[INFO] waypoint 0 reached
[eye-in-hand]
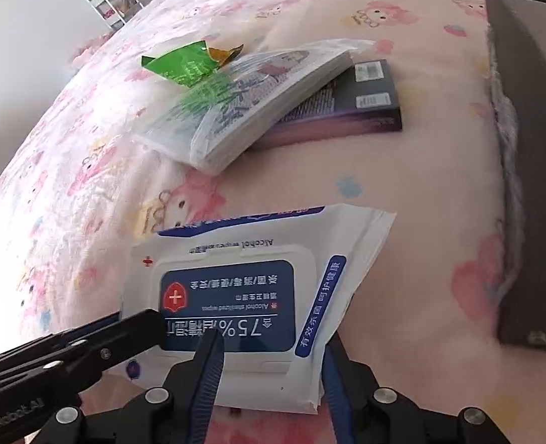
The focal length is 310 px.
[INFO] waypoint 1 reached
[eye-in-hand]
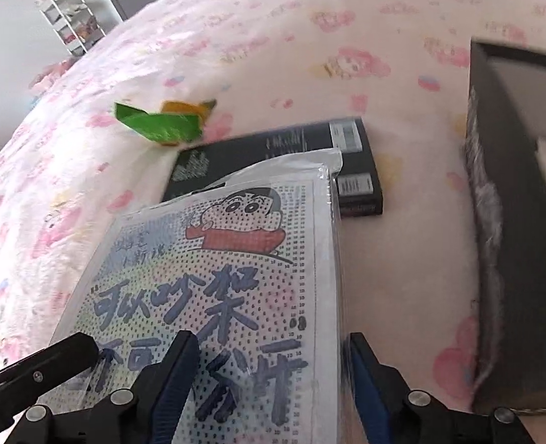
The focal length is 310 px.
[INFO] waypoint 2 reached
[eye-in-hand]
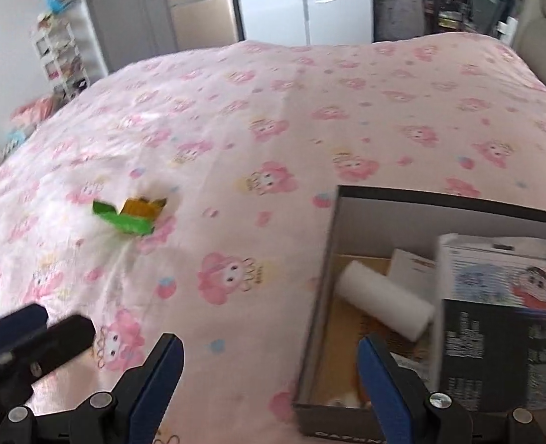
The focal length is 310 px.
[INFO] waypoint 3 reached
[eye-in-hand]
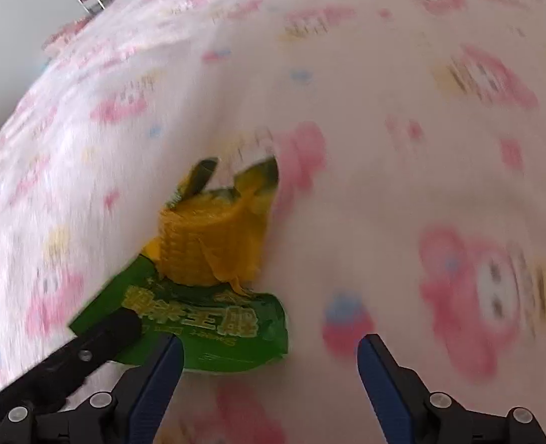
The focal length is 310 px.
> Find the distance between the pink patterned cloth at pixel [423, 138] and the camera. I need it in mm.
The camera is 186 millimeters from the pink patterned cloth at pixel [423, 138].
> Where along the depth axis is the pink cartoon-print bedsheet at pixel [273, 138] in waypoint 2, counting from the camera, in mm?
Roughly 582 millimeters.
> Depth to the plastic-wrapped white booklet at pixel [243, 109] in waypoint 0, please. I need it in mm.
It's roughly 219 millimeters from the lens.
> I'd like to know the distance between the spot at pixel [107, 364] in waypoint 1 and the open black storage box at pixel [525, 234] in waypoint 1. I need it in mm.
Roughly 203 millimeters.
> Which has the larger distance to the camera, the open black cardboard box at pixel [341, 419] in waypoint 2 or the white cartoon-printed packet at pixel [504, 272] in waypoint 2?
The white cartoon-printed packet lies farther out.
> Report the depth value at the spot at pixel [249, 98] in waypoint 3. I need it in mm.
251 millimeters.
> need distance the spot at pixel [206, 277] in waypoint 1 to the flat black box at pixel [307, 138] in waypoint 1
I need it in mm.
Somewhere around 165 millimeters.
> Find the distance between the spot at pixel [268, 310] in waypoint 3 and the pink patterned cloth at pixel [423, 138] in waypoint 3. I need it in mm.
About 150 millimeters.
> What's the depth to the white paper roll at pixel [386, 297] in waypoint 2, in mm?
It's about 277 millimeters away.
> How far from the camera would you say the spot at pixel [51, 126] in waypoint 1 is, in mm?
Somewhere near 537 millimeters.
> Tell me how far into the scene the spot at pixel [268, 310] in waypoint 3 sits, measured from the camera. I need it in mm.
Roughly 151 millimeters.
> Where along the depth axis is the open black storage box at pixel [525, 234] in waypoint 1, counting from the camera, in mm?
Approximately 101 millimeters.
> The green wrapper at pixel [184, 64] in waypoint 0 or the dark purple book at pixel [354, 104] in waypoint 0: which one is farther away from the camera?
The green wrapper lies farther out.
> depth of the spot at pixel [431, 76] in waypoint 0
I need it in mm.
225 millimeters, roughly.
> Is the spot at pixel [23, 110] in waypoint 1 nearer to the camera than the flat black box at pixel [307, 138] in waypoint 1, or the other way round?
I'd say the flat black box at pixel [307, 138] in waypoint 1.
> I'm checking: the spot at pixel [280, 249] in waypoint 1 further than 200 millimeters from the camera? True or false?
False.
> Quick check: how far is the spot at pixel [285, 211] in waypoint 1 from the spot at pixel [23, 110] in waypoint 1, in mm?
My estimate is 2383 millimeters.
